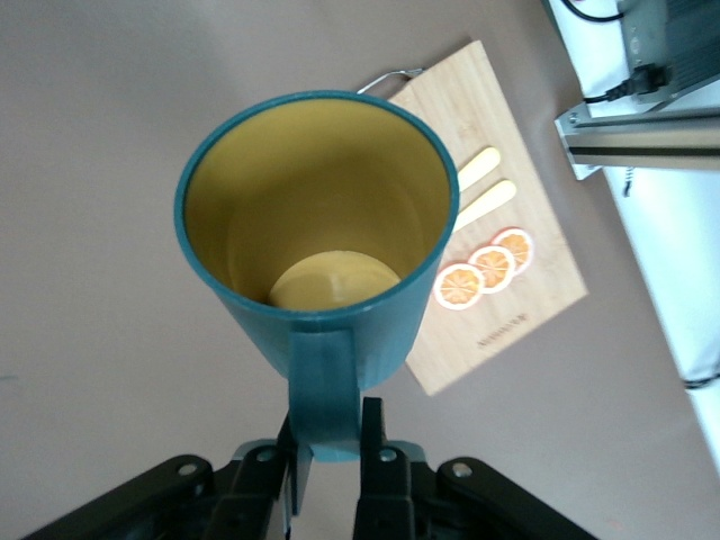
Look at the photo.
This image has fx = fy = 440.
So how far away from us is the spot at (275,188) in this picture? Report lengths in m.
0.163 metres.
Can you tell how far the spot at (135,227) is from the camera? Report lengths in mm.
437 millimetres.
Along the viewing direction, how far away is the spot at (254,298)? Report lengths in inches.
7.1 inches.
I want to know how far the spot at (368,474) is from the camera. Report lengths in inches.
4.3 inches.
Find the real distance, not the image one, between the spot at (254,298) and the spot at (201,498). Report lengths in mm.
86 millimetres.
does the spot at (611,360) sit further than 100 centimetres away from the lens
No.
